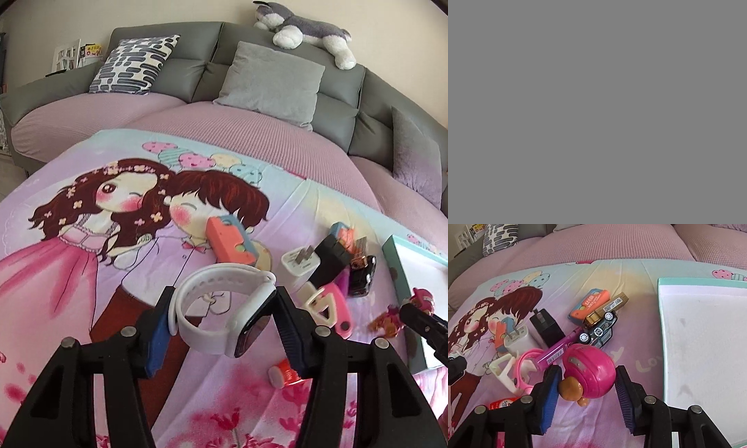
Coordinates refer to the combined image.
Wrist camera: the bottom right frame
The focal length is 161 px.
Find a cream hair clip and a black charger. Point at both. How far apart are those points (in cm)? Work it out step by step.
Cream hair clip: at (503, 370), depth ≈ 17.2 cm
Black charger: at (546, 331), depth ≈ 19.3 cm
Difference in the image plane ≈ 7.1 cm
Depth difference = 19.3 - 17.2 = 2.1 cm
Total distance = √(difference in the image plane² + depth difference²) = √(7.1² + 2.1²) = 7.4 cm
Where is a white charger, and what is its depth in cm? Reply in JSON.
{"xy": [518, 341], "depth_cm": 20.4}
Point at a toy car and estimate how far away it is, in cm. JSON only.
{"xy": [598, 329], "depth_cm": 19.4}
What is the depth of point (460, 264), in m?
1.00
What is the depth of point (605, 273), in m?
0.32
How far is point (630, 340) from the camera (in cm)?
20.3
